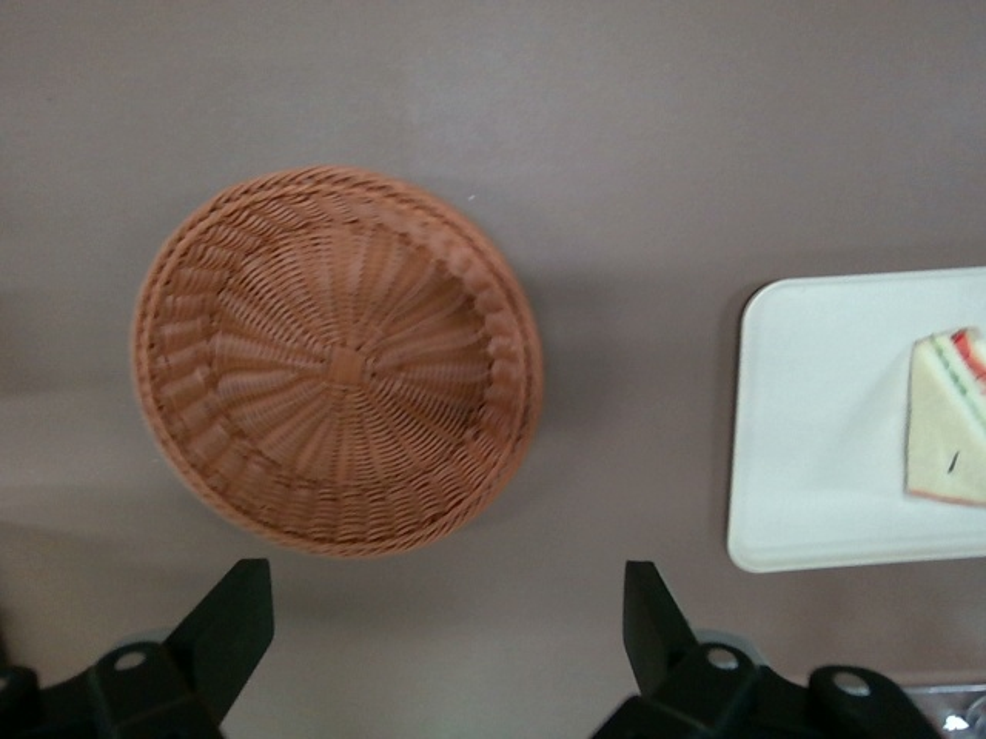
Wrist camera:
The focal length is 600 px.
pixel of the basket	[336, 362]
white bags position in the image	not found
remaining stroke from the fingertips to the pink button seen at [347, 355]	no pink button in view
